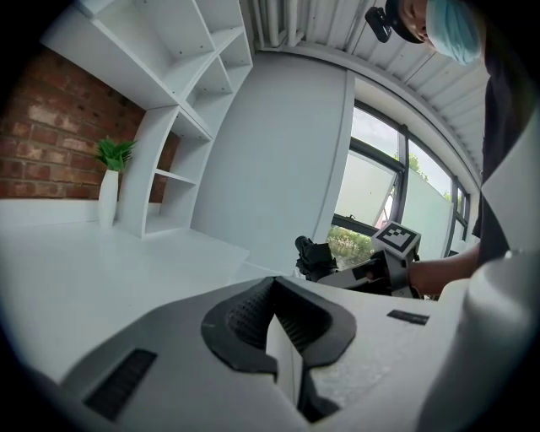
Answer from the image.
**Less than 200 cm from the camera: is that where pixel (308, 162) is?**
Yes.

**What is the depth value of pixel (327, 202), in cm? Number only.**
91.2

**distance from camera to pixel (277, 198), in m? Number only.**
0.919

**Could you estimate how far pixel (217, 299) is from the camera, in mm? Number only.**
65

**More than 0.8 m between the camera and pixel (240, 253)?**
No.

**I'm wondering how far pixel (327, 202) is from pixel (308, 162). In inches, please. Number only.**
13.2

